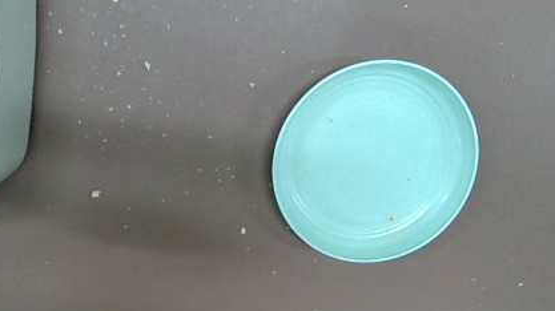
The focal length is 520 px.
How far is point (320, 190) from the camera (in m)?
0.51
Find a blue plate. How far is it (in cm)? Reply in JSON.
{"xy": [378, 148], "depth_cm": 50.1}
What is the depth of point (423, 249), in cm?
54.0
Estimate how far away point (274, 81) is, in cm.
48.3
